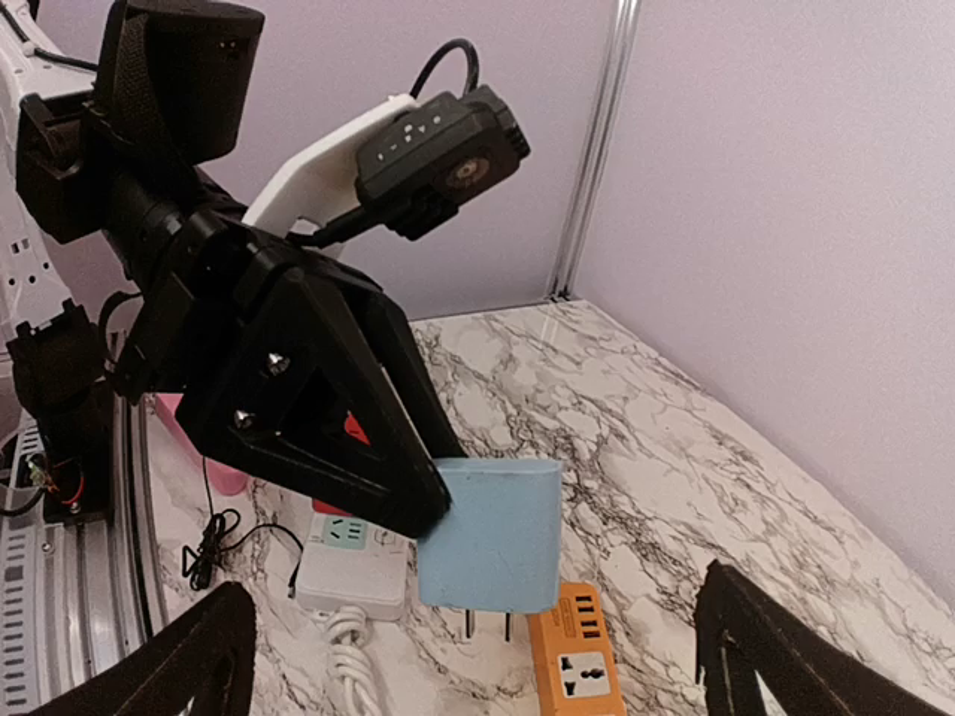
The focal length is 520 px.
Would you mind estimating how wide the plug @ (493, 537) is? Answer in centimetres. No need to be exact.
I'd estimate 4 cm.
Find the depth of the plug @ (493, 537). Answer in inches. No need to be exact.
Roughly 5 in.
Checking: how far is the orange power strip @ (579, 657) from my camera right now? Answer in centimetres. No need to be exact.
Close to 31 cm.
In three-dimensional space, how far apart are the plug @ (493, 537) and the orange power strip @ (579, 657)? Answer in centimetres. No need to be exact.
About 24 cm apart.
